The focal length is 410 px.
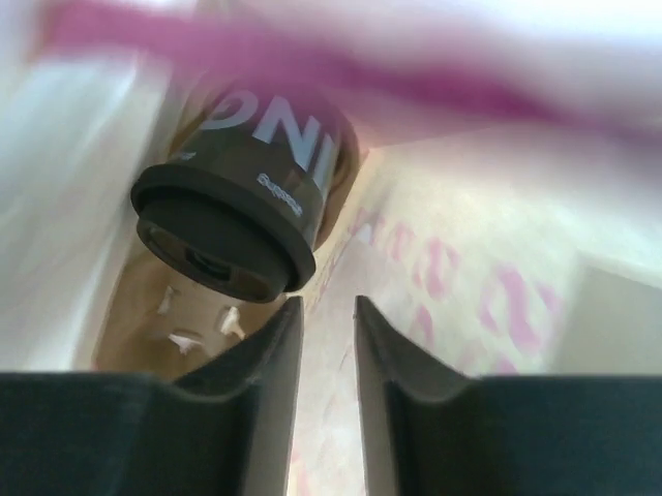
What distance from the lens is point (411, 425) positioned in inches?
2.23

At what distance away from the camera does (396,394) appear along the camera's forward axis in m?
0.07

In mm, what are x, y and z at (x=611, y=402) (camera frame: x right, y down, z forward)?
(23, 12, 32)

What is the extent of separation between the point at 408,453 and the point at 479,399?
0.03m

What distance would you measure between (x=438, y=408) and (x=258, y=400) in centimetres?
4.3

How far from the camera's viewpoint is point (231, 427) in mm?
57

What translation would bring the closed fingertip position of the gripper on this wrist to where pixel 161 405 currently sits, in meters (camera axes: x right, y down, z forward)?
(-0.016, -0.003, -0.108)

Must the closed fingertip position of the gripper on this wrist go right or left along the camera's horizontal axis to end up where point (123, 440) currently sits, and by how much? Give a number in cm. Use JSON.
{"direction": "left", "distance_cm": 1.7}

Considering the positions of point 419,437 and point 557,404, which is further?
point 419,437

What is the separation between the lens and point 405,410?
0.199 feet

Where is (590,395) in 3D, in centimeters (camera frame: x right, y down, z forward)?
(2.1, 1.2, 3.3)

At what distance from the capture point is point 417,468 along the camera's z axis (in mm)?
61

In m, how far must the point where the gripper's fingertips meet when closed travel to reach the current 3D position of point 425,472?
0.09

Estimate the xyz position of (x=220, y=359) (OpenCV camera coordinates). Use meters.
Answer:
(-0.024, 0.023, 0.088)

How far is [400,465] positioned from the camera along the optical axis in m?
0.07

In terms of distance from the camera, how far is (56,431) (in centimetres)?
3.1

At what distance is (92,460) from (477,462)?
0.116 ft

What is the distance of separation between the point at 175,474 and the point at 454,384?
4.7 cm

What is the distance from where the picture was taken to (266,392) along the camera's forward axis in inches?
3.34

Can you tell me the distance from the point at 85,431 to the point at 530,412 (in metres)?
0.04

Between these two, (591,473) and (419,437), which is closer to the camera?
(591,473)

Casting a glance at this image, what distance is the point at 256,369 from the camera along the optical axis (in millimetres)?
82
